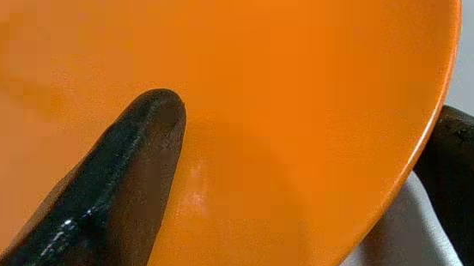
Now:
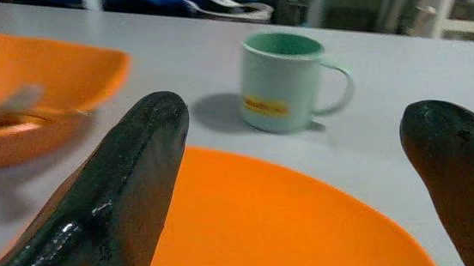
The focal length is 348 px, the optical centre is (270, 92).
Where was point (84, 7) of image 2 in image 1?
out of view
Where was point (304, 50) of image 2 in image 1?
out of view
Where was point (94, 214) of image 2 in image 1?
on the gripper
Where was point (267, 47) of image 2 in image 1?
out of view
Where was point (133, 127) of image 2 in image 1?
on the gripper
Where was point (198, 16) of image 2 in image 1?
out of view
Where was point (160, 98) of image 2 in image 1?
on the gripper
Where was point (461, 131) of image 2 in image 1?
on the gripper
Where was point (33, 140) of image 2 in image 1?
out of view
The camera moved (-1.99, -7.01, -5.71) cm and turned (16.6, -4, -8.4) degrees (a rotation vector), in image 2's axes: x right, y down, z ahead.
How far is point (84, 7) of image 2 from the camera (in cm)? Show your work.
Match in image 1: out of view, so can't triangulate
Estimated depth ≈ 72.3 cm
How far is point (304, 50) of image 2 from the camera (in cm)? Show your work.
Match in image 1: out of view, so can't triangulate
Estimated depth ≈ 35.7 cm
